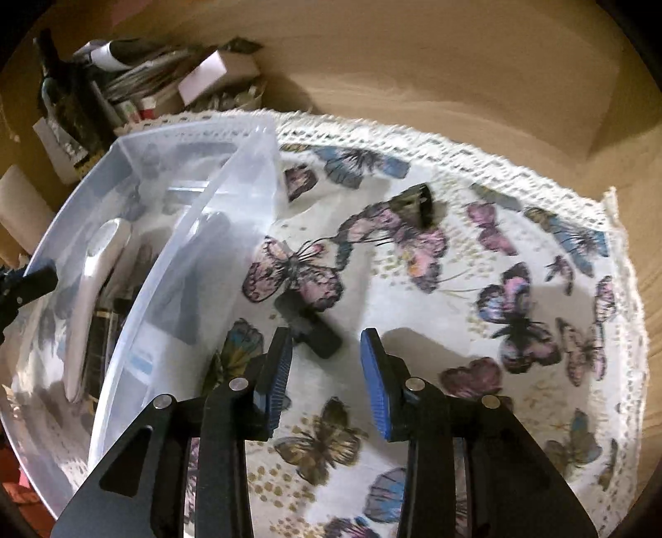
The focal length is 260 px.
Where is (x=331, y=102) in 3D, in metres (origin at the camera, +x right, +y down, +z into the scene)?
(0.007, -0.209, 0.261)

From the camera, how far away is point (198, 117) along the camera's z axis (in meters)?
0.206

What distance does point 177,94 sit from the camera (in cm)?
20.8

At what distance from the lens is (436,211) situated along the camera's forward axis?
0.179m

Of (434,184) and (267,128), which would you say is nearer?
(267,128)

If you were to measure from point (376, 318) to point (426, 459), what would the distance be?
0.320ft

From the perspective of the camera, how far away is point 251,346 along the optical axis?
136mm

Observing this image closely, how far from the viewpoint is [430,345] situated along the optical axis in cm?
13.2

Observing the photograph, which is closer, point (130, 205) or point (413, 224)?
point (413, 224)

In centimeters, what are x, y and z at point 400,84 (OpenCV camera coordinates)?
(8.3, -21.0, 21.6)

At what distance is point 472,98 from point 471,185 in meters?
0.119

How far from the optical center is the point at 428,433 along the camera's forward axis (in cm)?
5.5

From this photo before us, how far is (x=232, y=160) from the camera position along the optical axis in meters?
0.110

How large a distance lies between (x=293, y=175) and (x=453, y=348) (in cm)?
17.7

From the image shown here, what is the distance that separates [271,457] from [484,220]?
0.217 metres

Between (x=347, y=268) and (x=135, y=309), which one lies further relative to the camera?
(x=347, y=268)

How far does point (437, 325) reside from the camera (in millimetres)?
138

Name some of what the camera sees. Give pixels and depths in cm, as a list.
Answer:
- bin (186, 232): 8.9 cm
- dark binder clip (416, 205): 15.3 cm
